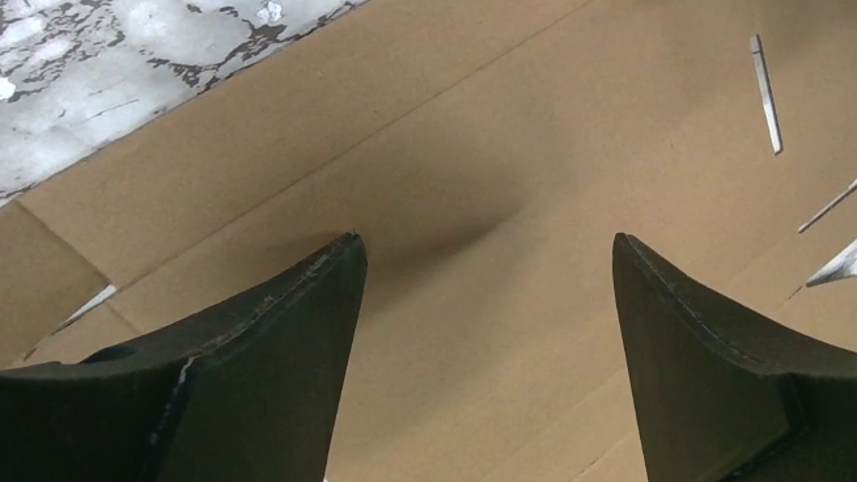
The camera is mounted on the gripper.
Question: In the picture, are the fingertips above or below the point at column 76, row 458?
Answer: above

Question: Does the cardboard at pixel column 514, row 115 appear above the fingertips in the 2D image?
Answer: yes

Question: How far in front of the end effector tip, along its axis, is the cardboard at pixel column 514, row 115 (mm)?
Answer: 36

